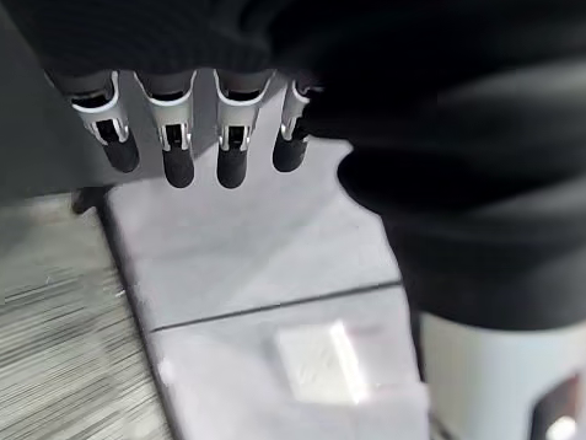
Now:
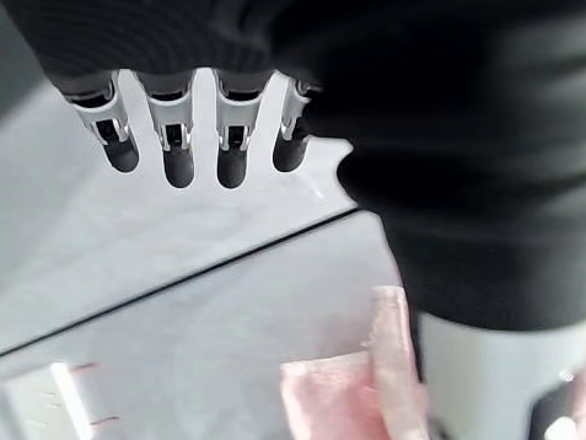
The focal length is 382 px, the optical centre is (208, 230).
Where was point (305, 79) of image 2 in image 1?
on the gripper
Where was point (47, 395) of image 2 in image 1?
[317, 350]
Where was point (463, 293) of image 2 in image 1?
on the gripper
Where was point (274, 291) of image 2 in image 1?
out of view
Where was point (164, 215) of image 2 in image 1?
hidden
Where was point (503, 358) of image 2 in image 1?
on the gripper
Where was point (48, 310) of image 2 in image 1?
[323, 273]
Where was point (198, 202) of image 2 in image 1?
hidden
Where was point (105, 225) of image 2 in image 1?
hidden
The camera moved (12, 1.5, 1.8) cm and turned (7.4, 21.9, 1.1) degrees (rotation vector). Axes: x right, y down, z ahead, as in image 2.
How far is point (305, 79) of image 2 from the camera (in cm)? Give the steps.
In image 1: it moves with the camera, so can't triangulate
Estimated depth ~ 6.7 cm
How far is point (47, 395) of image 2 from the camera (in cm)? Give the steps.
In image 1: (317, 350)
Lens distortion: small
Corrected for the turn = (317, 350) rotated by (-7.4, -21.9, -1.1) degrees = (172, 401)
Disparity in x = 172 - 47 = 125 px
Pixels from centre = 172 - 208 = -36 px
Depth = (focal length * move right - pixels from centre * move ahead) / disparity = (382 * 12 - (-36) * 1.8) / 125 = (4584 - (-64.8)) / 125 = 4648.8 / 125 = 37.2 cm
